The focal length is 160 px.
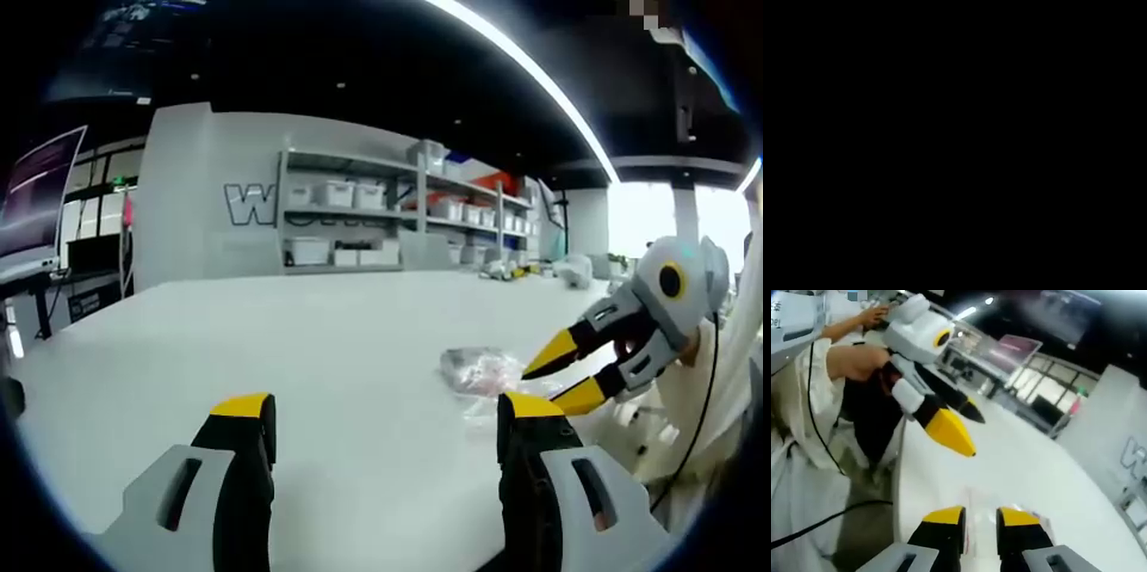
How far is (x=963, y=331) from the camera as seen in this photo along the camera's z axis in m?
4.783

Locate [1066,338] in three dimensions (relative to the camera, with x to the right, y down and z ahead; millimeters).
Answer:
(448, -407, 489)

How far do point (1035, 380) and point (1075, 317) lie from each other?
13.955 feet

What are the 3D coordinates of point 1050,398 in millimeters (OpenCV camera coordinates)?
(2375, -887, 3677)

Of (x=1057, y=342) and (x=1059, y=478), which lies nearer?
(x=1059, y=478)

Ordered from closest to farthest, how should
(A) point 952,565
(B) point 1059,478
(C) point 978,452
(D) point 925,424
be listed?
(A) point 952,565 → (D) point 925,424 → (C) point 978,452 → (B) point 1059,478

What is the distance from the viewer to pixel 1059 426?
8.168ft

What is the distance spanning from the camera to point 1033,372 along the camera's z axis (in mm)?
4311

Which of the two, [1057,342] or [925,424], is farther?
[1057,342]

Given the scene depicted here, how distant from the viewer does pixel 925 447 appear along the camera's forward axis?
0.650 ft

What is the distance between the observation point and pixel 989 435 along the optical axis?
0.361 metres

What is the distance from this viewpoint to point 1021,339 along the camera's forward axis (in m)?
0.700

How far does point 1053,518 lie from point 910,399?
0.277m

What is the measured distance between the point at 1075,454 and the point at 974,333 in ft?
15.633

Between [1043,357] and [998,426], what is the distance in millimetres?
4916

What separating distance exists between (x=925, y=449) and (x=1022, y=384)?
504.7 cm

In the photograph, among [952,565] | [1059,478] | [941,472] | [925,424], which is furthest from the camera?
[1059,478]

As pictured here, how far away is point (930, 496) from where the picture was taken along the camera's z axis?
0.139m

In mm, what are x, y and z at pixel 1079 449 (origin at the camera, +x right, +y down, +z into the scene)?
(2071, 320, 2215)

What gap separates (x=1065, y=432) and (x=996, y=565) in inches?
120.84

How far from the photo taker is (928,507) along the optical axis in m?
0.128

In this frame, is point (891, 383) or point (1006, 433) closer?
point (891, 383)

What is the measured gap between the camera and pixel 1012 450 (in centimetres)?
36.8
